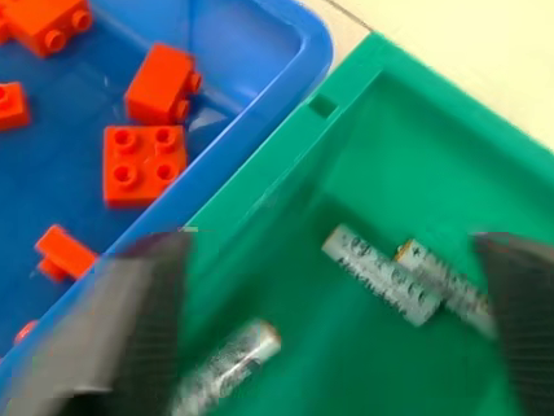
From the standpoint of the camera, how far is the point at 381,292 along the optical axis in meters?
0.206

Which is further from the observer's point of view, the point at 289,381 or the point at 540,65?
the point at 540,65

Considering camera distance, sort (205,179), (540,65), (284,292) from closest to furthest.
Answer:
1. (205,179)
2. (284,292)
3. (540,65)

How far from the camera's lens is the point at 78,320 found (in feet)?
0.218

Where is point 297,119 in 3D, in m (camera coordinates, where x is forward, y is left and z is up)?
(0.147, -0.006, 0.025)

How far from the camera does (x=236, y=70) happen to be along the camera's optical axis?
220 mm

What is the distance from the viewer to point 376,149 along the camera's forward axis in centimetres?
18.7

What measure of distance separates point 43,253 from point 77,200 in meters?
0.026

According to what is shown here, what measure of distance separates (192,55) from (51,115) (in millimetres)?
68

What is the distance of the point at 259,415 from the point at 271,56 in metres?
0.135

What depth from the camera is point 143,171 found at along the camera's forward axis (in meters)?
0.205

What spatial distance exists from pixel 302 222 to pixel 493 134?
82mm

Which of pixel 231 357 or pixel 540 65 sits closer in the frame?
pixel 231 357

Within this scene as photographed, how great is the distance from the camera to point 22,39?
0.758 feet

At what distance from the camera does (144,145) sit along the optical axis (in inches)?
8.25

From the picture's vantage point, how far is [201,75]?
23.0 centimetres

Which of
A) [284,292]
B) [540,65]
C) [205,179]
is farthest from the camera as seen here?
[540,65]

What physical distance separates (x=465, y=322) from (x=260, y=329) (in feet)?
0.277

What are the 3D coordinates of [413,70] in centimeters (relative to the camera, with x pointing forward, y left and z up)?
(16.0, -4.2, 4.2)

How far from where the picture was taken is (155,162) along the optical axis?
0.680ft

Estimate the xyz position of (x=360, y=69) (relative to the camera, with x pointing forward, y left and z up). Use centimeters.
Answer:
(15.8, -2.5, 4.2)

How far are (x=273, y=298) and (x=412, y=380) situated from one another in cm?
6.2

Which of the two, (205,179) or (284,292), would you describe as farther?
(284,292)
